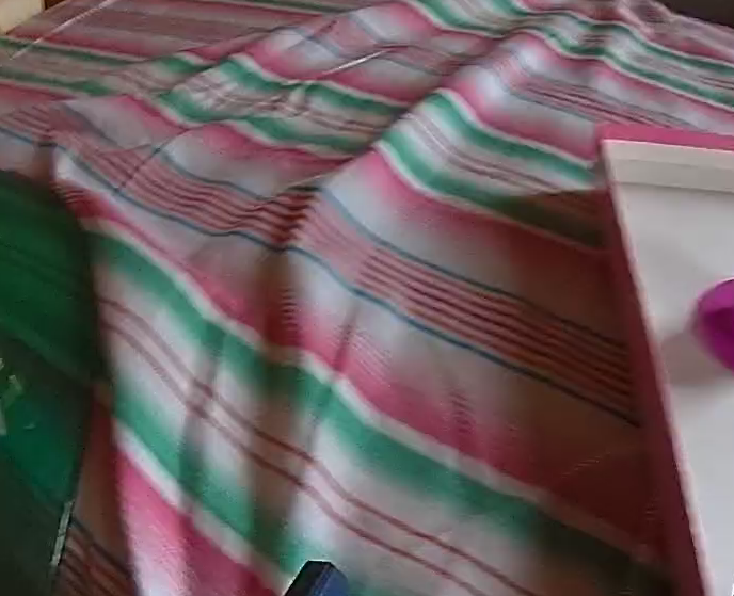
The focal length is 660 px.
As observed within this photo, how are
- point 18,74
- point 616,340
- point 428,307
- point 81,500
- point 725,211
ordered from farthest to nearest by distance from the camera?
point 18,74 → point 725,211 → point 428,307 → point 616,340 → point 81,500

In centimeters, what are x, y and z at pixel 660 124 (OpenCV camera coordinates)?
(15.7, -10.2, 33.0)

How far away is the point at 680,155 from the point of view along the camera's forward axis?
10.65 inches

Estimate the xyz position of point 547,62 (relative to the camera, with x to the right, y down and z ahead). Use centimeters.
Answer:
(10.6, -15.2, 38.6)

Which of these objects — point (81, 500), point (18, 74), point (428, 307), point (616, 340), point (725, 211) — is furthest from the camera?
point (18, 74)

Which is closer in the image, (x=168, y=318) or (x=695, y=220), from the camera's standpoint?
(x=168, y=318)

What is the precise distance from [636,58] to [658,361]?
29.8 centimetres

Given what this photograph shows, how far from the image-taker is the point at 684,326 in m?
0.22

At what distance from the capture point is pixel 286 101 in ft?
1.22

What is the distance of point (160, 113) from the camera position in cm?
37.4

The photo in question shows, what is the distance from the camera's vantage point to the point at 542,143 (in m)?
0.32

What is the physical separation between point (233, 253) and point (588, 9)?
0.34 metres

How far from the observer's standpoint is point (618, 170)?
0.918ft

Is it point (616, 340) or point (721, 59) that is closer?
point (616, 340)

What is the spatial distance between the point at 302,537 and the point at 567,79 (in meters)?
0.31

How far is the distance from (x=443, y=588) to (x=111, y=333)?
147 mm

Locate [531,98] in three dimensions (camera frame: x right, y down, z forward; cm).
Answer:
(8.8, -11.5, 35.4)

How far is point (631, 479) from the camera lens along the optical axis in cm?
18.1

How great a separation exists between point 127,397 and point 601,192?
0.20 m

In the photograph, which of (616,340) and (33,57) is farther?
(33,57)

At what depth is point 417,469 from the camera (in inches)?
7.62

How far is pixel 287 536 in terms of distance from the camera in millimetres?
178

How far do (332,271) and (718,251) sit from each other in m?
0.16
